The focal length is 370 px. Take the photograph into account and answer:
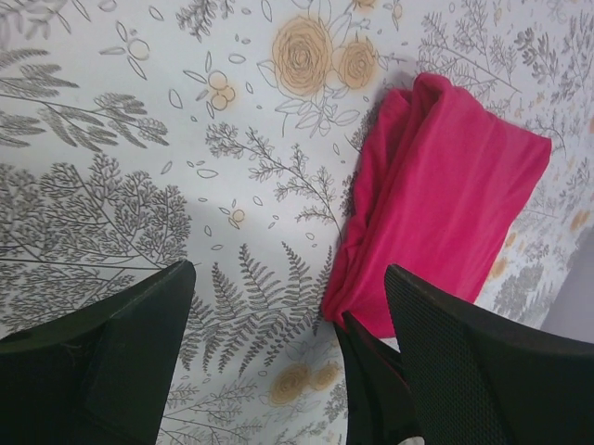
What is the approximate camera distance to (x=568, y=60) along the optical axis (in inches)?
14.74

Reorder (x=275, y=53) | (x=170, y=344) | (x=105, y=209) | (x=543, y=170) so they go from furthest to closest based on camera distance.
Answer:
(x=543, y=170), (x=275, y=53), (x=105, y=209), (x=170, y=344)

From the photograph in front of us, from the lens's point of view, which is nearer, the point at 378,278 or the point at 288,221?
the point at 288,221

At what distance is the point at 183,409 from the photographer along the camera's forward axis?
9.18 inches

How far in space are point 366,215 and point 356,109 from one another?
0.07 m

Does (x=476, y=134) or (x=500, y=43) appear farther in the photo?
(x=500, y=43)

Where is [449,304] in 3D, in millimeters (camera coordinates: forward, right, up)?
(97, 43, -21)

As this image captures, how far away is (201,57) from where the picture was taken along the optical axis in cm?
16.5

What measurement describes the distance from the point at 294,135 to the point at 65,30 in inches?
4.59

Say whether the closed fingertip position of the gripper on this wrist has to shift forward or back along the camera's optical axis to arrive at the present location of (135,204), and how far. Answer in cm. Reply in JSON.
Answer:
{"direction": "forward", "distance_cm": 2.1}

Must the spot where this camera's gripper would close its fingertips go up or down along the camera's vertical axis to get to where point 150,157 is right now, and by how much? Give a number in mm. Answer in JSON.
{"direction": "up", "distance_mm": 50}

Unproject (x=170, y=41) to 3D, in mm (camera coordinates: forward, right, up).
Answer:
(155, -51, 79)

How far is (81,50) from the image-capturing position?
138mm

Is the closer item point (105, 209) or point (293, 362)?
point (105, 209)

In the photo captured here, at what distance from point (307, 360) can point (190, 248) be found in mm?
152

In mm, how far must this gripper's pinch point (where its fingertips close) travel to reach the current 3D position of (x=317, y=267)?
113

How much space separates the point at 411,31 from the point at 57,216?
0.23 metres

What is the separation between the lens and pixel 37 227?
0.15 meters

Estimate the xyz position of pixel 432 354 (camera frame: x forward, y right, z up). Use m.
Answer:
(0.097, 0.038, -0.035)

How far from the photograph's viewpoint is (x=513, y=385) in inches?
2.43

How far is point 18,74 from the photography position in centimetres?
13.0

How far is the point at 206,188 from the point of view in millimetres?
189

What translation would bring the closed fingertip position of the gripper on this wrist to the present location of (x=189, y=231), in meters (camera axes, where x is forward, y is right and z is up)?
(0.042, -0.051, 0.015)

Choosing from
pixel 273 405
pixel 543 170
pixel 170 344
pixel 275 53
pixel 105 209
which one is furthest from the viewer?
pixel 543 170

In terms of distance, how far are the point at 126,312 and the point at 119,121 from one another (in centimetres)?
9.7

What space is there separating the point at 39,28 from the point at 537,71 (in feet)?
1.32

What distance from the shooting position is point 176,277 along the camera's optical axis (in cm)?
12.9
